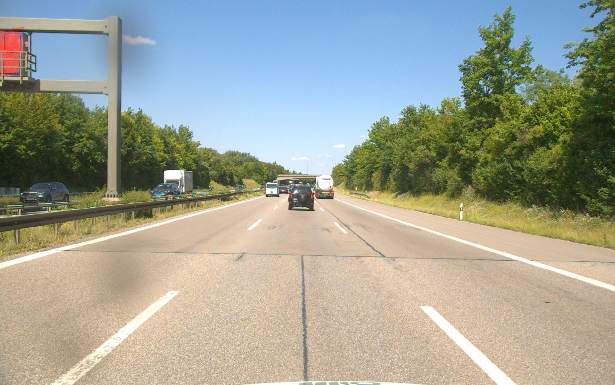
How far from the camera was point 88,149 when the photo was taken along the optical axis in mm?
65133

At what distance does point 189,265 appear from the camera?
9615 millimetres

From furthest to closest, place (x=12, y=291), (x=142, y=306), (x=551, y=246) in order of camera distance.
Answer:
(x=551, y=246) → (x=12, y=291) → (x=142, y=306)

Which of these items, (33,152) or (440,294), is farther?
(33,152)

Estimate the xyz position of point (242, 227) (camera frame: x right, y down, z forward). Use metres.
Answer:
(-2.55, 1.31, 18.83)

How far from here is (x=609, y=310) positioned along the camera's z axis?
6.72 meters

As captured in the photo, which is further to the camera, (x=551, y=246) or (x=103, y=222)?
(x=103, y=222)

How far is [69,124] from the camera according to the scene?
65.5m

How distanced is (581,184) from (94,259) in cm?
2348

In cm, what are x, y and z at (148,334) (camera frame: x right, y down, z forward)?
(-163, 138, 514)

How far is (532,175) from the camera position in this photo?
102 feet

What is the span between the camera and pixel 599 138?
24.8 metres

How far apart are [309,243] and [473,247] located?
14.5 feet

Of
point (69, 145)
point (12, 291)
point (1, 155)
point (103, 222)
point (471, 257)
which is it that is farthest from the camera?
point (69, 145)

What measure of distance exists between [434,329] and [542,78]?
49.3 m

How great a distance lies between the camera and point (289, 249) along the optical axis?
12365 millimetres

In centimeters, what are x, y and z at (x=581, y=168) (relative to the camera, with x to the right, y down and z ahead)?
(1356, -99, 2610)

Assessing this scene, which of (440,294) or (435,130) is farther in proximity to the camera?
(435,130)

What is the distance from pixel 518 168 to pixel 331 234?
20909 mm

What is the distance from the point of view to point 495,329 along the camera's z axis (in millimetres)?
5675

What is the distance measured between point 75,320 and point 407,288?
4.62m

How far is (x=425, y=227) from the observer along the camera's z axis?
69.6 feet

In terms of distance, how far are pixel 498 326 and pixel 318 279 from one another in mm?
3344
